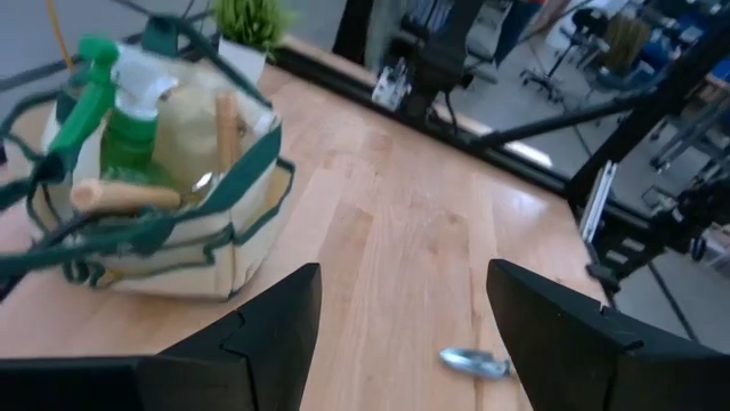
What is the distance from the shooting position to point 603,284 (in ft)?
1.857

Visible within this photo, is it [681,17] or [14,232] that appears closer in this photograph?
[14,232]

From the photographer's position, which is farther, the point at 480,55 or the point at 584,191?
the point at 480,55

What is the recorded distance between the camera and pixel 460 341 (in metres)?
0.385

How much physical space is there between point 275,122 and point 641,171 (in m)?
4.481

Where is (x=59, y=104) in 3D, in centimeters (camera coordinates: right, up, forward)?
(-19.1, 6.5, 22.6)

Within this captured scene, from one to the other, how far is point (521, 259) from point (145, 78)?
1.635ft

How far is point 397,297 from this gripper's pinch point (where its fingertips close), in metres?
0.298

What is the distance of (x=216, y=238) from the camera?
237 millimetres

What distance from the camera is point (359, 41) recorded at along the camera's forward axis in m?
0.964

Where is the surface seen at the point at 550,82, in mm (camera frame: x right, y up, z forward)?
(2292, 1592, 4609)

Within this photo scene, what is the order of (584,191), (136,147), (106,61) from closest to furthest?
1. (106,61)
2. (136,147)
3. (584,191)

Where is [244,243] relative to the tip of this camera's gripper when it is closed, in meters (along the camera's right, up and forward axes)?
(-0.096, -0.005, 0.146)

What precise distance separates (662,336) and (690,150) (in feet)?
17.334

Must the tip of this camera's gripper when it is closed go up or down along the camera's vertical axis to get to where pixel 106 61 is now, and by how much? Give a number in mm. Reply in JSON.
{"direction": "up", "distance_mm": 106}

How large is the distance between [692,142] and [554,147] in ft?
5.746

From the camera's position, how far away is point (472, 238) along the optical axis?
1.729 feet

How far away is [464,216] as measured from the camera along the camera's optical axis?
1.826 feet

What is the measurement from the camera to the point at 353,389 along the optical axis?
30.8cm

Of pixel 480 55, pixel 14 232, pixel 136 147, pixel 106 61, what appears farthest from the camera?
pixel 480 55

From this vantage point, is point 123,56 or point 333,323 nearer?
point 123,56

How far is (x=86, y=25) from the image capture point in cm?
212.4

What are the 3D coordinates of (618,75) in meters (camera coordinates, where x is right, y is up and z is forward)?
(2.889, 1.538, 4.209)

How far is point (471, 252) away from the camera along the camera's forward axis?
50.2 cm

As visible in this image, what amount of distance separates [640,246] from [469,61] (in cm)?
57.3

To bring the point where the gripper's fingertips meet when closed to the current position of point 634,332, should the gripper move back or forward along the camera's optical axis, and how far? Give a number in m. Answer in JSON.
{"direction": "back", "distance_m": 0.046}

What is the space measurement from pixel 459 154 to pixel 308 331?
65.1 cm
